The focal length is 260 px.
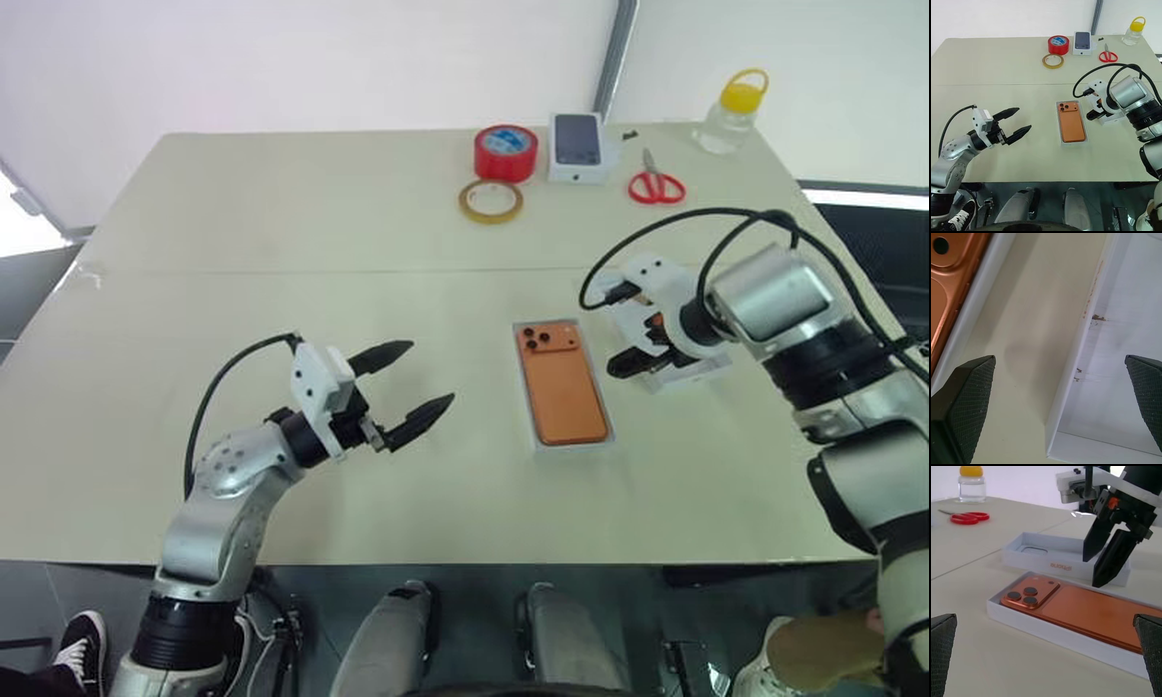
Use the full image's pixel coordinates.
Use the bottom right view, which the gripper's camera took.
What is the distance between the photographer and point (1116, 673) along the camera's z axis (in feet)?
0.687

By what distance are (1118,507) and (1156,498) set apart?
37mm

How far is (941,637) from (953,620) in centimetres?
1.3

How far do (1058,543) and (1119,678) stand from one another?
0.894 feet

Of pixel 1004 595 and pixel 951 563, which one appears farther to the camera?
pixel 951 563

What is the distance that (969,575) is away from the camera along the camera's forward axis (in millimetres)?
347

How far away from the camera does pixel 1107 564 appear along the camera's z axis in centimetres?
30.8

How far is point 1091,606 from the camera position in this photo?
26.2cm

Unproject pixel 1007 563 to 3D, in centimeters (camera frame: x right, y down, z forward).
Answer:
(-5.6, -2.6, 37.8)

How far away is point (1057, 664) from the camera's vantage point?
0.700 ft

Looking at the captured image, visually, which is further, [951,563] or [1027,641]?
[951,563]

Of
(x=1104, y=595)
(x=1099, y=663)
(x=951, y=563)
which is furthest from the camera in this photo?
(x=951, y=563)

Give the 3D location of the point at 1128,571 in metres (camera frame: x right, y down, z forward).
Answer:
(0.099, -0.011, 0.330)

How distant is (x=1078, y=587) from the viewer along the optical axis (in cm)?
29.5

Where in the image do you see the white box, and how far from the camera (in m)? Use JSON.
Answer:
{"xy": [1008, 610], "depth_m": 0.248}

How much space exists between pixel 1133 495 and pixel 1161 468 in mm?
36

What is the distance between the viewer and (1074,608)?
256 millimetres

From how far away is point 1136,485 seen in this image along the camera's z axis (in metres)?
0.279
